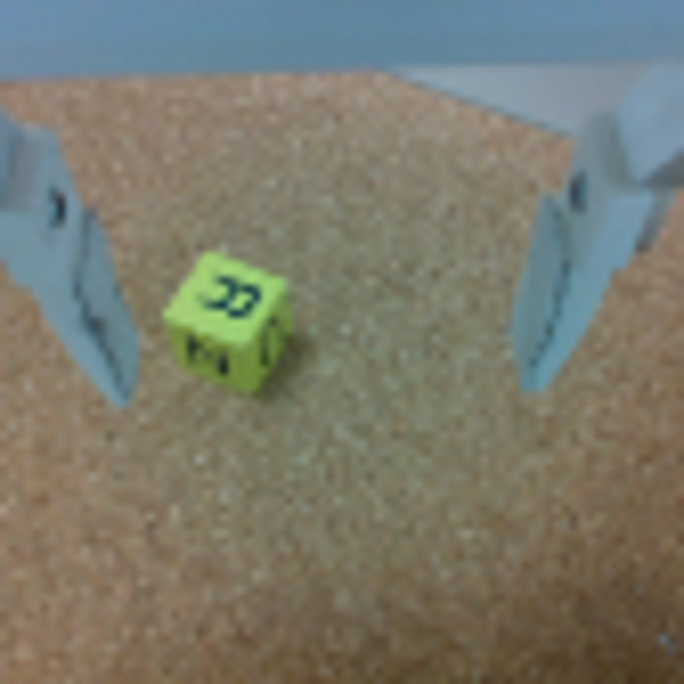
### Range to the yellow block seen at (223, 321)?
Roughly 309 millimetres.

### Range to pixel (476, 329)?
Roughly 352 millimetres.

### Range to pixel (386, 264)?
Roughly 369 millimetres.

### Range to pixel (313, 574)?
Roughly 296 millimetres.

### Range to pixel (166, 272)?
Roughly 365 millimetres.

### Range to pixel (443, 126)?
Roughly 415 millimetres.

